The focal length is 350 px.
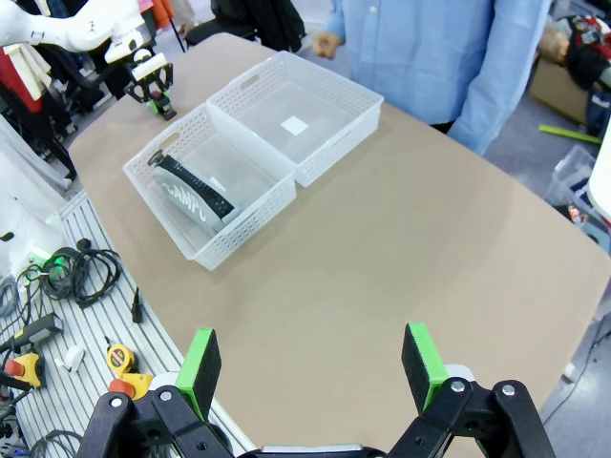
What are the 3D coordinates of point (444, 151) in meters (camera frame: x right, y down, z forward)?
(0.253, -0.155, 0.588)

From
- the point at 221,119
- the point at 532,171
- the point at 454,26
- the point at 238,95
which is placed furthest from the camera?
the point at 532,171

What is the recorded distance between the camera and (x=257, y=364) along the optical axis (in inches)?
18.44

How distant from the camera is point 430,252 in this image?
505mm

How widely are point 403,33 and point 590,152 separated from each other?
1.856m

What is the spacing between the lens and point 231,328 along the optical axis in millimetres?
500

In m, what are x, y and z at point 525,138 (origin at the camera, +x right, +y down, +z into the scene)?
(1.278, -0.566, 1.686)

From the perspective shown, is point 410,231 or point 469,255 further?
point 410,231

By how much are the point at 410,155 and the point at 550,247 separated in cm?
29.5

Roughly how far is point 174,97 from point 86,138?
0.953 feet

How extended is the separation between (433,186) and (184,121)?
493mm

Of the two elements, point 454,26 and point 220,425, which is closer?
point 454,26

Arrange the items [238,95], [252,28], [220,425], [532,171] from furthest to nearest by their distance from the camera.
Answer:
[252,28] → [532,171] → [238,95] → [220,425]

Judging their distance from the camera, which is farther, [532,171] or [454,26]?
[532,171]

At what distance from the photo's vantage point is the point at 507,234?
0.494m

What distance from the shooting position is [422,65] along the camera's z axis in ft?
1.924

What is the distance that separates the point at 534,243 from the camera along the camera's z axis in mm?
476

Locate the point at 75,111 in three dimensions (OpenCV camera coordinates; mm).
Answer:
(-2171, -1177, 2618)

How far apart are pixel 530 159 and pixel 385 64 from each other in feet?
4.782

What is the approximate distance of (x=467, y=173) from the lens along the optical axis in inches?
21.99

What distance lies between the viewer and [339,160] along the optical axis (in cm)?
61.5

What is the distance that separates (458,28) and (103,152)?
2.777 feet

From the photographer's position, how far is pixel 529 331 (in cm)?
41.7
